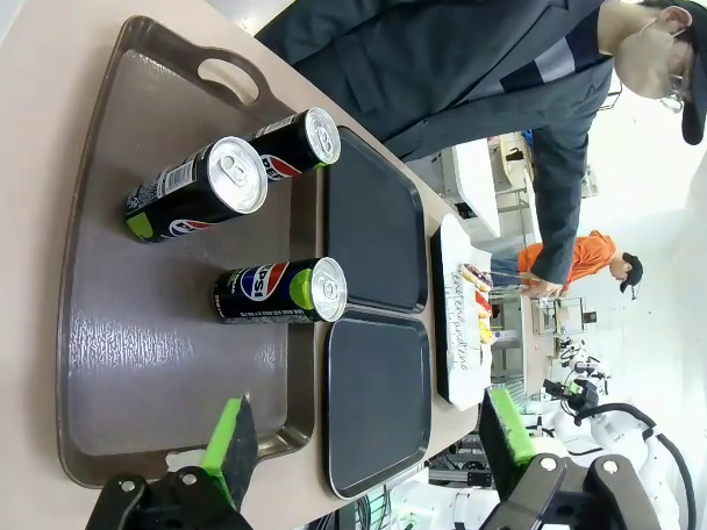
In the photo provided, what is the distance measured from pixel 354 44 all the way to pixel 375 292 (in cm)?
41.5

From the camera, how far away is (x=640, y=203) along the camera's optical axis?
3651 millimetres

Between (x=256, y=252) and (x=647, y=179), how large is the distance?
4573mm

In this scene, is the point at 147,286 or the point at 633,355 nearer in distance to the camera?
the point at 147,286

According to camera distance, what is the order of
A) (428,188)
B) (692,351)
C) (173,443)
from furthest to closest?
(692,351), (428,188), (173,443)

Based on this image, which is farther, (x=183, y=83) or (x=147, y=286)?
(x=183, y=83)

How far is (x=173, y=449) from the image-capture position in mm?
313

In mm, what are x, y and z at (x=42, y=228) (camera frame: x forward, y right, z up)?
(245, -224, 27)

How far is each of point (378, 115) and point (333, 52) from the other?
5.56 inches

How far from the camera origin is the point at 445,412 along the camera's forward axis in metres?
0.856

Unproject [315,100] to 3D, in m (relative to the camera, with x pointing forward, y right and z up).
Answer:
(0.581, -0.055, 0.239)

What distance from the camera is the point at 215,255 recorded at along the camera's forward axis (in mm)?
388

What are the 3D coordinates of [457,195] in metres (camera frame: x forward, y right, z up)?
(1.325, 0.336, 0.224)

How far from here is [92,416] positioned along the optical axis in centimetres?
25.7

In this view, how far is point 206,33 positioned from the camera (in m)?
0.402

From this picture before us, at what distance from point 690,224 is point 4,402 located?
483.2 centimetres

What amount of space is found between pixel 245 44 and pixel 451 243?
0.618 meters

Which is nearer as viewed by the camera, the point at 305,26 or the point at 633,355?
the point at 305,26

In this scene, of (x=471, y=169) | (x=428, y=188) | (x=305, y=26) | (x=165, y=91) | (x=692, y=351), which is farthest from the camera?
(x=692, y=351)

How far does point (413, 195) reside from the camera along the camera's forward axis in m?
0.825

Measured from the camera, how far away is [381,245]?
2.252ft

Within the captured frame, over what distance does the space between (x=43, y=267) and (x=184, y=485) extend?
0.775ft

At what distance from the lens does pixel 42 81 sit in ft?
0.797
